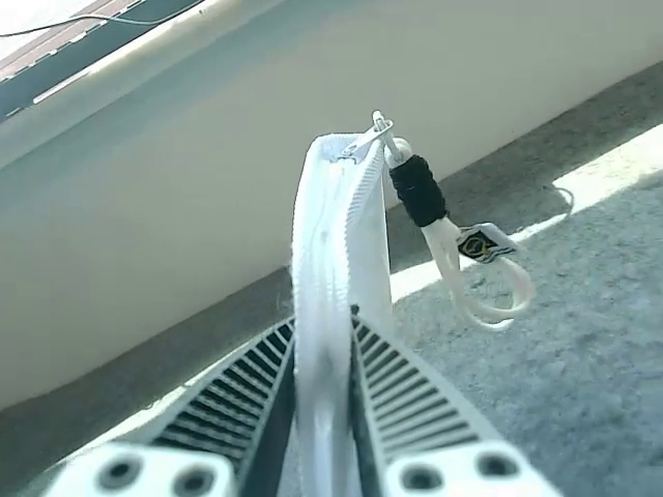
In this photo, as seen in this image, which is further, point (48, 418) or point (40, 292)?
point (48, 418)

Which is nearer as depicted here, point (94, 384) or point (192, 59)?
point (192, 59)

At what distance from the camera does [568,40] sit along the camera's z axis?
0.501m

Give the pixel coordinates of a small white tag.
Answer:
(479, 245)

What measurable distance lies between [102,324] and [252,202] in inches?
9.13

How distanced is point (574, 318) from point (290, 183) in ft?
1.016

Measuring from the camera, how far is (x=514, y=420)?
298 millimetres

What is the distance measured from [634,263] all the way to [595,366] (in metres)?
0.099

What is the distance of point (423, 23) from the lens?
467mm

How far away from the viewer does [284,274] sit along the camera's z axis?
0.579 m

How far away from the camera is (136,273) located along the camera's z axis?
0.532 meters

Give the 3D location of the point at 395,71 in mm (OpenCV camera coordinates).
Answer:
(66, -181, 484)

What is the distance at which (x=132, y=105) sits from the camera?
44.3cm

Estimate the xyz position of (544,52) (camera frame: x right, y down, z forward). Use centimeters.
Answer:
(22.7, -20.9, 50.3)

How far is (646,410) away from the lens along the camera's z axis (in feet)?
0.871

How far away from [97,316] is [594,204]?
0.536 meters

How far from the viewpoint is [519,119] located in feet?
1.751

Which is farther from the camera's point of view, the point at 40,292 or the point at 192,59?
the point at 40,292
